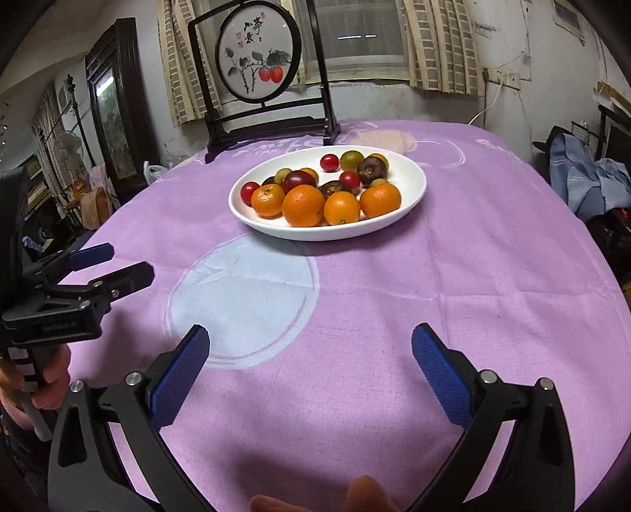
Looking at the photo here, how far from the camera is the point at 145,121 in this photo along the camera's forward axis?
117.2 cm

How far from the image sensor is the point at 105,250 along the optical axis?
180mm

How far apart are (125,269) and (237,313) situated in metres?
0.101

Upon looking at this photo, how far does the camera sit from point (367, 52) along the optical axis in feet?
2.669

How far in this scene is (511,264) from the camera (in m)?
0.171

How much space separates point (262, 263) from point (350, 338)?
0.398ft

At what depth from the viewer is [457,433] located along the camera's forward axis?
0.093 metres

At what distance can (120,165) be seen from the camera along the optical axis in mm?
1298

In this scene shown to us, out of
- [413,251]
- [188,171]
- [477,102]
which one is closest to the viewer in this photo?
[413,251]

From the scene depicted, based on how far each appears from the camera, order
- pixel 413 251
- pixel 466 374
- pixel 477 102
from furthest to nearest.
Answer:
pixel 477 102, pixel 413 251, pixel 466 374

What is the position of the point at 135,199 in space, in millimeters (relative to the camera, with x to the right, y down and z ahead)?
(-435, -142, 467)

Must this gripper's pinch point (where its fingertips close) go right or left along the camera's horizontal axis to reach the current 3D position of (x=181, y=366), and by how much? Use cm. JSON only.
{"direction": "left", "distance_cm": 5.2}

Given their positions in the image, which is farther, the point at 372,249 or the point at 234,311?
the point at 372,249

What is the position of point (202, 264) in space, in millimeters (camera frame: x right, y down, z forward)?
(-125, 9, 255)

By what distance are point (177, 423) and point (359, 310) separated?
162mm

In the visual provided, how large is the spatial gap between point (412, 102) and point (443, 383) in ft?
3.928

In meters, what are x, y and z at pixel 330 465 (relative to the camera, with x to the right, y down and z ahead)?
(0.010, 0.115, 0.097)

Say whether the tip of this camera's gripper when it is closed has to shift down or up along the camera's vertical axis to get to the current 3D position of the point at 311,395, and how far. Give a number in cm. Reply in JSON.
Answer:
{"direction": "down", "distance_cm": 5.0}

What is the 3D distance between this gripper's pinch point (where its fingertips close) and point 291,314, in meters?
0.062

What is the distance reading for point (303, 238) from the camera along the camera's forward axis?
22.2 cm

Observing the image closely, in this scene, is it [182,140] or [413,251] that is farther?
[182,140]

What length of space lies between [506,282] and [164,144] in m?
1.897

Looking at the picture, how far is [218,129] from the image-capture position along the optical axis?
60.3 cm

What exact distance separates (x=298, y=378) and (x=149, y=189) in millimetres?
592

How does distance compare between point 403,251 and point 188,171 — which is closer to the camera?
point 403,251

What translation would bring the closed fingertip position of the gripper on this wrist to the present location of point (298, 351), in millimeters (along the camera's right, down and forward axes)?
(-11, 30, 32)

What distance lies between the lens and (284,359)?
6.22 inches
